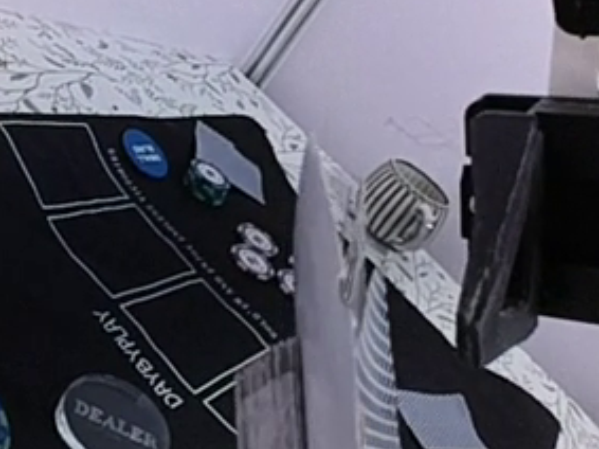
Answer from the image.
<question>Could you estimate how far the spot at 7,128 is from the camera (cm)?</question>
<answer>45.6 cm</answer>
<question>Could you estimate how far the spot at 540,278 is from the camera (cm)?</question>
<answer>21.5 cm</answer>
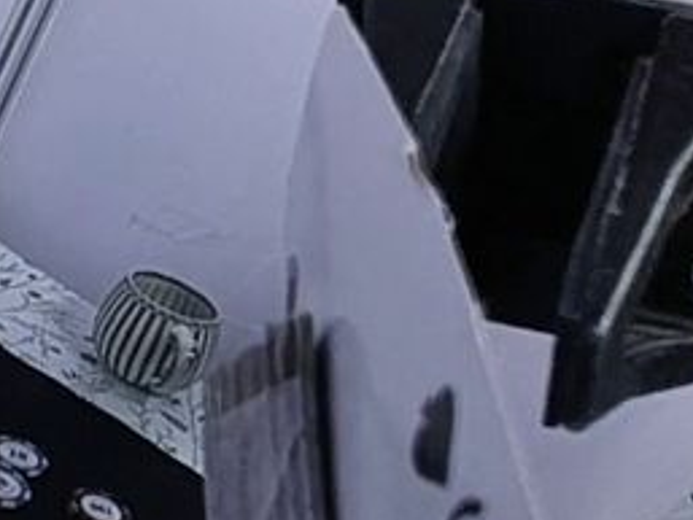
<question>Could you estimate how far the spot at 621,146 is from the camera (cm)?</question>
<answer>12.6 cm</answer>
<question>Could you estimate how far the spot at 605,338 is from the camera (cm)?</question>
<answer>10.5 cm</answer>
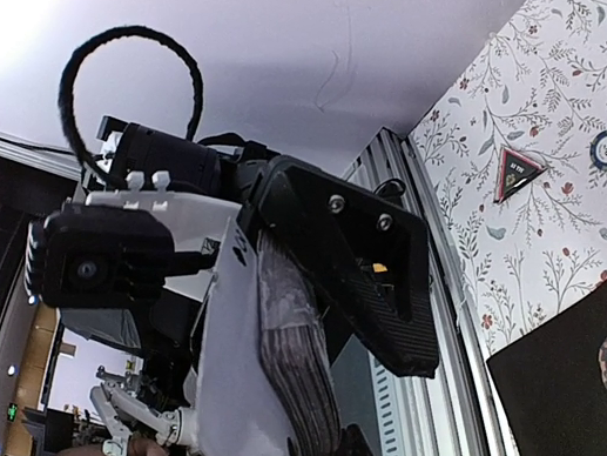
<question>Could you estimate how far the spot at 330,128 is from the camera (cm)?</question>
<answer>64.4 cm</answer>
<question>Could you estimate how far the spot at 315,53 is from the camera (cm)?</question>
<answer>54.0 cm</answer>
